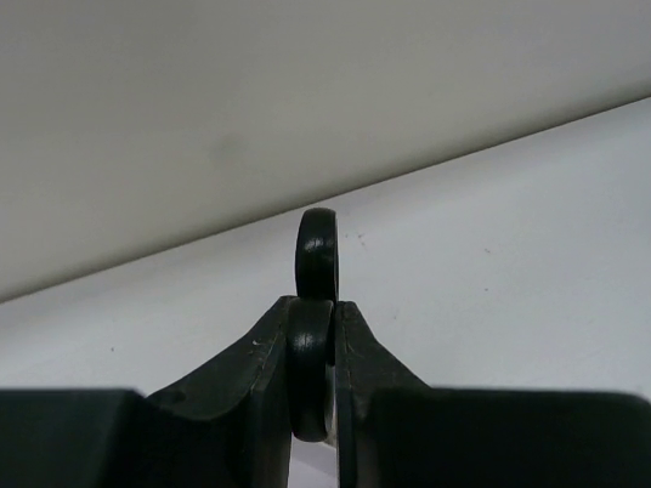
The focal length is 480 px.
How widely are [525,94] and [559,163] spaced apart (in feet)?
0.261

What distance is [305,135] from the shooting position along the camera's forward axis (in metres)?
0.309

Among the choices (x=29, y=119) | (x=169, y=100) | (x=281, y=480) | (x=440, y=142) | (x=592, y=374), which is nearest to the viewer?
(x=281, y=480)

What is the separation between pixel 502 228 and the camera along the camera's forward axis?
38.0cm

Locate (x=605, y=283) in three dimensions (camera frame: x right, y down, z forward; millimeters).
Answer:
(218, 31, 362)

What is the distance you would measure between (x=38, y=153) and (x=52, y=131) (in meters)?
0.016

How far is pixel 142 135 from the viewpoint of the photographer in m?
0.253

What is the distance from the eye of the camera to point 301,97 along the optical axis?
0.279m

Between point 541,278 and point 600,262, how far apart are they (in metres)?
0.056

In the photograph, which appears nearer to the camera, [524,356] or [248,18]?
[248,18]

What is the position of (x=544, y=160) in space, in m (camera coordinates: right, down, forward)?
(0.195, -0.074, 0.419)

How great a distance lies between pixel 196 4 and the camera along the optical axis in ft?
0.673

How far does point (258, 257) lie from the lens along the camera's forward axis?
0.347m

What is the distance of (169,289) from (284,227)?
0.311ft

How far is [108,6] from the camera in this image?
19.1 cm

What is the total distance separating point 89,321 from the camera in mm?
314

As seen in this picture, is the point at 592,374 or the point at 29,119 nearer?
the point at 29,119

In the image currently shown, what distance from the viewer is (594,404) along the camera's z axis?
3.3cm

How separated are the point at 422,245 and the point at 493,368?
0.103 metres

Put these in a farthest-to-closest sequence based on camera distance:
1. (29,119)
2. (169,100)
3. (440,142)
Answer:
(440,142)
(169,100)
(29,119)

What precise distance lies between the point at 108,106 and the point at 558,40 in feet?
0.985

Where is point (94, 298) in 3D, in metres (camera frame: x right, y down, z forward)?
(-0.157, 0.037, 0.321)

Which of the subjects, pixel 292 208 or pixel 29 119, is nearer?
pixel 29 119
